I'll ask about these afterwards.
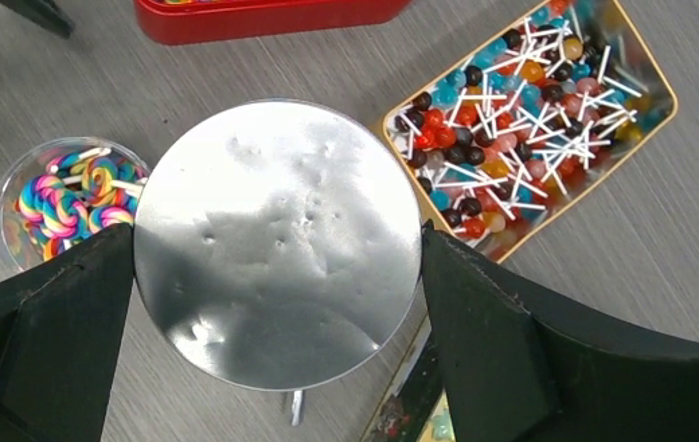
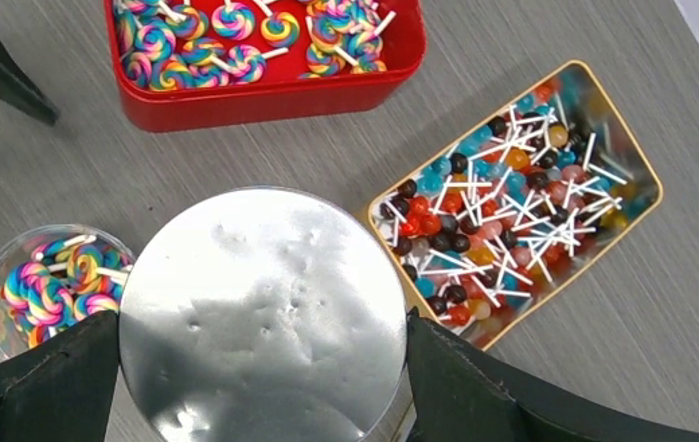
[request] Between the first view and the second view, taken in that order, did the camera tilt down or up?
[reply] up
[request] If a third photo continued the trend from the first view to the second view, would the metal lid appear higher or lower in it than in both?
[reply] lower
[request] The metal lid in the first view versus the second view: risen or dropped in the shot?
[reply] risen
